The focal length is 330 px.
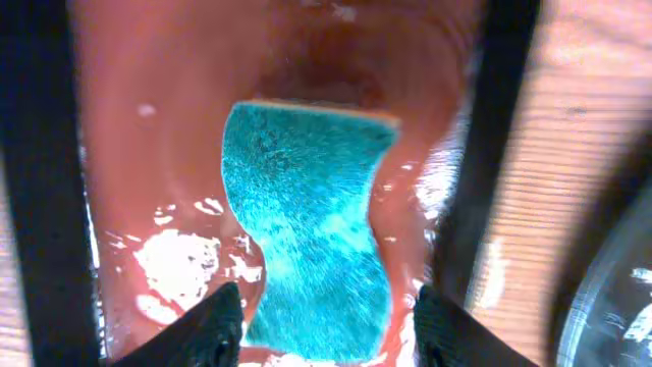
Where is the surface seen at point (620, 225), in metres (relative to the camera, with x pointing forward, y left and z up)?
(0.163, -0.146, -0.021)

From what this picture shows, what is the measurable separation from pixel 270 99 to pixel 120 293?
0.433 feet

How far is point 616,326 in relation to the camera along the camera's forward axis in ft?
0.579

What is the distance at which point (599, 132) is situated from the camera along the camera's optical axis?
0.157 metres

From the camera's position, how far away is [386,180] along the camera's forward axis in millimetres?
161

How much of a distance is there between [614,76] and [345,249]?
146mm

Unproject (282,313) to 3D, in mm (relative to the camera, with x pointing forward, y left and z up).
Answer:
(150, 21, -59)

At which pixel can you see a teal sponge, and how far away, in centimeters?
(310, 229), 13.7 centimeters

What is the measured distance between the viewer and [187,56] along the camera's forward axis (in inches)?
5.72

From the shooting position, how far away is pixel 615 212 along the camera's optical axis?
168 mm

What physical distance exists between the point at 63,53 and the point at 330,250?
140 millimetres

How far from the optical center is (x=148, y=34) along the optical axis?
0.142m

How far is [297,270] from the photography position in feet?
0.470

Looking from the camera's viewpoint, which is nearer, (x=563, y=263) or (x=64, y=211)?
(x=64, y=211)

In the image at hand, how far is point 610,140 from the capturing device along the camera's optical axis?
15.8cm

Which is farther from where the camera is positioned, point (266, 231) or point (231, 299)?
point (266, 231)

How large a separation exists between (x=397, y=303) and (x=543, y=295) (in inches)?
3.19

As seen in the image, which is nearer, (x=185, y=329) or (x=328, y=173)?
(x=185, y=329)

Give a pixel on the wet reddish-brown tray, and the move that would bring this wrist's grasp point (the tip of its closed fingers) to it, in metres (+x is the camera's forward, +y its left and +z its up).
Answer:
(153, 133), offset (0.059, 0.081, 0.058)
